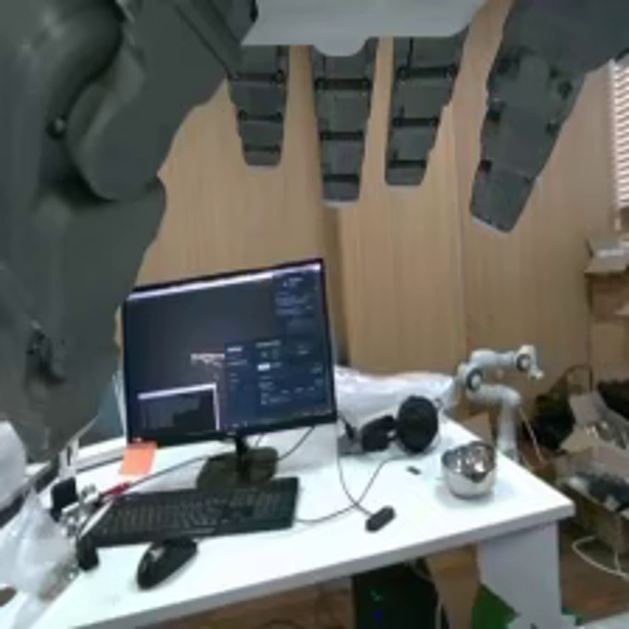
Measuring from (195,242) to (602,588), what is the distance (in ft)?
8.585

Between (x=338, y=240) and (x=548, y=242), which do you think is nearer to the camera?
(x=338, y=240)

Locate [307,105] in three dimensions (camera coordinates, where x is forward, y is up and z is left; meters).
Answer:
(2.702, 1.100, 0.079)

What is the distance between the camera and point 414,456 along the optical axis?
993 mm

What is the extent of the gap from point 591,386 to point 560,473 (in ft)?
5.011

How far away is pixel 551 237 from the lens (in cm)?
303.7

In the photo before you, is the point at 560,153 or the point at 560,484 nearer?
the point at 560,484

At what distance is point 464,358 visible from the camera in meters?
2.676

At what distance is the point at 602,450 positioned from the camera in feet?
6.661

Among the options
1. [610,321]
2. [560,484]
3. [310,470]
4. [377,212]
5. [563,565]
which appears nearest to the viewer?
[310,470]

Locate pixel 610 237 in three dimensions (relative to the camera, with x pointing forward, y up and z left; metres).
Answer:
(3.003, 0.447, -2.300)

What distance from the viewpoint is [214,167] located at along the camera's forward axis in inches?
104.34

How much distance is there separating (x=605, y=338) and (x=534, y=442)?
86.0 centimetres

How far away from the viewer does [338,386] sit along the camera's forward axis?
3.504ft

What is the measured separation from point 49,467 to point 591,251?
11.897ft

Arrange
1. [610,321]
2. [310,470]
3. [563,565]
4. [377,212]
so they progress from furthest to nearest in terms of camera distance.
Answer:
[610,321] → [377,212] → [563,565] → [310,470]

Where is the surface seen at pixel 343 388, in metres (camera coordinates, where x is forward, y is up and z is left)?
(1.065, -0.159, -0.070)

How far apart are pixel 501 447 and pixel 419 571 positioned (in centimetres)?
183.1

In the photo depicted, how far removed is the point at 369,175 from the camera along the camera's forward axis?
100.43 inches

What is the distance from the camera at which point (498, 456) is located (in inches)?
36.88

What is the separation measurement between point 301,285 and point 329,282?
1.769 metres

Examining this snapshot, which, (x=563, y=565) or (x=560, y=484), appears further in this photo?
(x=560, y=484)

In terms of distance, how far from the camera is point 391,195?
8.448 feet
